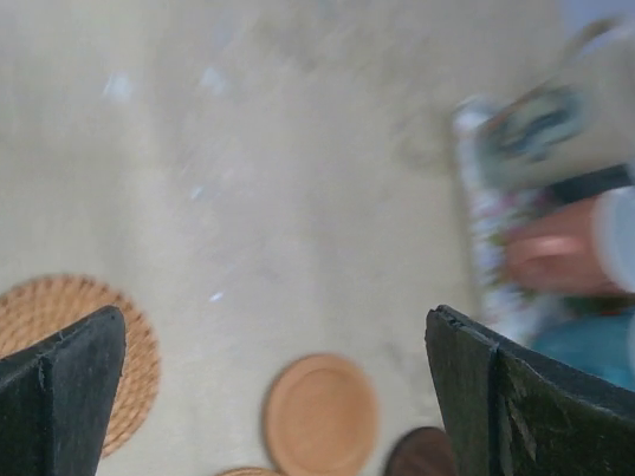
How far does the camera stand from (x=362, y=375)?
373 mm

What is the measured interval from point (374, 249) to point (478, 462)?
30.1cm

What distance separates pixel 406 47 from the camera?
0.479 meters

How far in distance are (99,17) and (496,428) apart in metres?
0.347

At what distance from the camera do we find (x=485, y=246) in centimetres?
47.0

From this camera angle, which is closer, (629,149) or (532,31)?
(629,149)

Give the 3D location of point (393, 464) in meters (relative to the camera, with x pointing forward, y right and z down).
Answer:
(0.369, 0.055, 0.165)

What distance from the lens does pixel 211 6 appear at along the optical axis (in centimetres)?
38.2

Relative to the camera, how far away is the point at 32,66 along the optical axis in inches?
12.05

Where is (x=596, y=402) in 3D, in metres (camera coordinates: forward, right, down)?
(0.081, 0.043, 0.025)

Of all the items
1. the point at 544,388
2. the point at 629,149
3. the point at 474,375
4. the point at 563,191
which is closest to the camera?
the point at 544,388

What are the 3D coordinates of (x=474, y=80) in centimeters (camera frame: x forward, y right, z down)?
(52.0, 15.2, -15.3)

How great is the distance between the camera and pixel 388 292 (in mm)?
408

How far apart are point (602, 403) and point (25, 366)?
3.90 inches

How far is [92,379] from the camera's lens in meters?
0.119

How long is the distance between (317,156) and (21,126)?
20.5 cm

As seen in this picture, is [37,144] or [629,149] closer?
[37,144]

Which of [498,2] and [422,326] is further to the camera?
[498,2]

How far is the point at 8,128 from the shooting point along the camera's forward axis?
29.1cm

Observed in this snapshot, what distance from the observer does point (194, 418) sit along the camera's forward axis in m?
0.310

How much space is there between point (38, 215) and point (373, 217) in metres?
0.243

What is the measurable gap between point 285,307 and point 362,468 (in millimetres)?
126

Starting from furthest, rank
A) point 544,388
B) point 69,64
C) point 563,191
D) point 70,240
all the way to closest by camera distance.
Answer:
point 563,191, point 69,64, point 70,240, point 544,388
